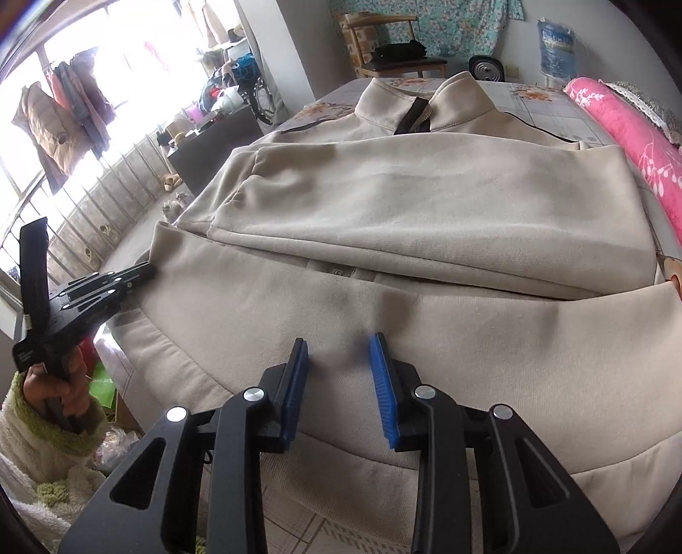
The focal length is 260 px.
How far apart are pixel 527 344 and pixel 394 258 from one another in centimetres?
8.2

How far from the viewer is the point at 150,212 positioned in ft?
5.810

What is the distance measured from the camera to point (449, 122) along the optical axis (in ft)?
0.759

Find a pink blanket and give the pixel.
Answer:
(631, 124)

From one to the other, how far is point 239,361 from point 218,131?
148.5cm

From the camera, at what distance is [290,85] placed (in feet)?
4.549

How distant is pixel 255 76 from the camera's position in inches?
57.88

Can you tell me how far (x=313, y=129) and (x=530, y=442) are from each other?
0.386 metres

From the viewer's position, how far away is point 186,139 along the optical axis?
1.140 meters

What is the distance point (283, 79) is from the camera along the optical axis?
1363mm

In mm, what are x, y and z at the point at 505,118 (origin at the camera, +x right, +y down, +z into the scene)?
(194, -190, 212)

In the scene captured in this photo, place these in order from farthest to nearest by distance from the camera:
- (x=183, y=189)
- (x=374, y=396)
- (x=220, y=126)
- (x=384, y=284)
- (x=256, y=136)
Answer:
(x=183, y=189), (x=256, y=136), (x=220, y=126), (x=384, y=284), (x=374, y=396)

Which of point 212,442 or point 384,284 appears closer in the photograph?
point 212,442

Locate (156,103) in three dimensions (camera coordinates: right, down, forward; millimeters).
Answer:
(-1675, -1648, 1541)

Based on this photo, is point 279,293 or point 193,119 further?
point 193,119

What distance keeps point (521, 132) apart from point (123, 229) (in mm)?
2619

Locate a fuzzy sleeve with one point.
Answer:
(32, 449)

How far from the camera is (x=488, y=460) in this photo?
0.052 metres

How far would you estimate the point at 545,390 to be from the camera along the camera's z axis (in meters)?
0.083
